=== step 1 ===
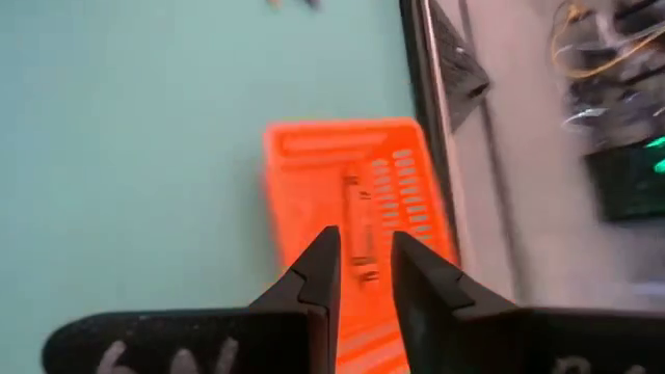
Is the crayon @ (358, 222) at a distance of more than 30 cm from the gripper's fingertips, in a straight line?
No
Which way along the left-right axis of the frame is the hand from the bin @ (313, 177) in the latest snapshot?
Right
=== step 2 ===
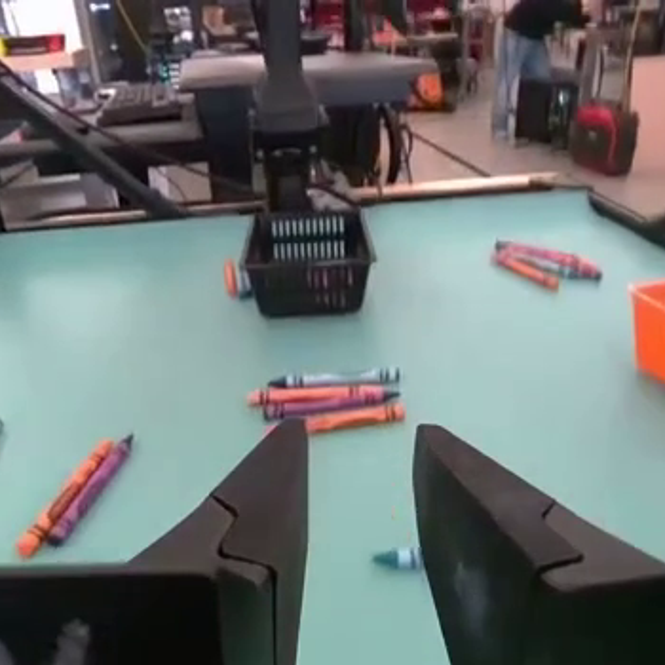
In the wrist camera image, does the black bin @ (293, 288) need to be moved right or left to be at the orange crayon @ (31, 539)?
Left
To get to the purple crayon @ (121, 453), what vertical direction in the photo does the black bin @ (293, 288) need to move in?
Down
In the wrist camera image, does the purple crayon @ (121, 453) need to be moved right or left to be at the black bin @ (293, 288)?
Right
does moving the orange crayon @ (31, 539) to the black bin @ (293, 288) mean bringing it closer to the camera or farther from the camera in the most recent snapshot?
Farther
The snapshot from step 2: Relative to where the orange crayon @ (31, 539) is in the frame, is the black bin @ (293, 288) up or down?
Up
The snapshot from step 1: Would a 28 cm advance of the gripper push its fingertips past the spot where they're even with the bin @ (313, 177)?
Yes
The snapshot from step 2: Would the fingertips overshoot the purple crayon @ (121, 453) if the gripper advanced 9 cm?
No
